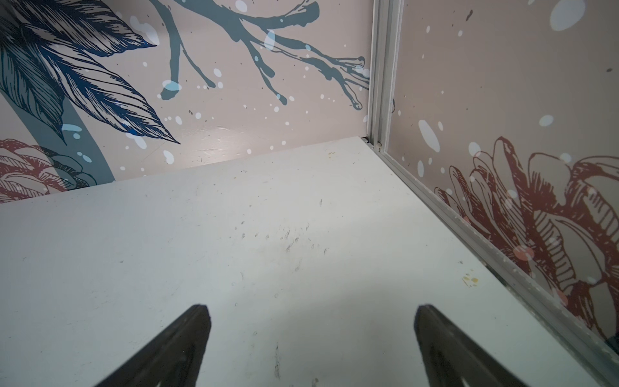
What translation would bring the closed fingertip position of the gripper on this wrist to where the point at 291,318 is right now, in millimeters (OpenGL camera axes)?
(-18, -59, -107)

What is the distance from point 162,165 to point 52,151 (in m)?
0.178

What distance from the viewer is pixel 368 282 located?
222mm

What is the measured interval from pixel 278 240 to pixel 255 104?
11.88 inches

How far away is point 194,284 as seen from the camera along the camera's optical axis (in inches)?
9.39

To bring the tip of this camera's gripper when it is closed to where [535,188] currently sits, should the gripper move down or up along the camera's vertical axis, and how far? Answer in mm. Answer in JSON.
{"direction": "up", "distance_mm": 54}

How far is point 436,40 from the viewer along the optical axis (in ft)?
1.053

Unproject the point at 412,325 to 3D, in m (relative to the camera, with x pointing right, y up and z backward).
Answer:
(0.089, -0.108, -0.189)

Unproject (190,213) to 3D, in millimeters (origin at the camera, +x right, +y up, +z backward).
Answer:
(-185, -32, -334)

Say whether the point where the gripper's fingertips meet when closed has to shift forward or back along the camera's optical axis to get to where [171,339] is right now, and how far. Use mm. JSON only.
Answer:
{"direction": "back", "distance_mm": 23}

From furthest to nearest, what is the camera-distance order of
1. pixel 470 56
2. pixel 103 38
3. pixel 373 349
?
pixel 103 38
pixel 470 56
pixel 373 349

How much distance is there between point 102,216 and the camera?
0.346 metres

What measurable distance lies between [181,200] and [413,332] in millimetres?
365

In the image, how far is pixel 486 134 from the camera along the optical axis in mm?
277

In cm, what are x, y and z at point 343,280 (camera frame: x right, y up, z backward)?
(3.5, -8.6, -22.7)

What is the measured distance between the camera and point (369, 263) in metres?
0.240

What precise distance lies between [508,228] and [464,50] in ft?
0.724

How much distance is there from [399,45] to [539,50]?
9.45 inches

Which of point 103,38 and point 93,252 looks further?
point 103,38

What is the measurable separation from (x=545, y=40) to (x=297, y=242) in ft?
1.021

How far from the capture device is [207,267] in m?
0.253

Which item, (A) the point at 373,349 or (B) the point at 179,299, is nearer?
(A) the point at 373,349

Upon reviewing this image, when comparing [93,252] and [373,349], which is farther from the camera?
[93,252]

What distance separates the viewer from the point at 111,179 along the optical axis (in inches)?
17.67

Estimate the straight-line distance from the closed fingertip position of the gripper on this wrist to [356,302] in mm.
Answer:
131

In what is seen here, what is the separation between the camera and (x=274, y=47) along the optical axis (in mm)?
421

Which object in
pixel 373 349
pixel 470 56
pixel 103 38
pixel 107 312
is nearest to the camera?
pixel 373 349
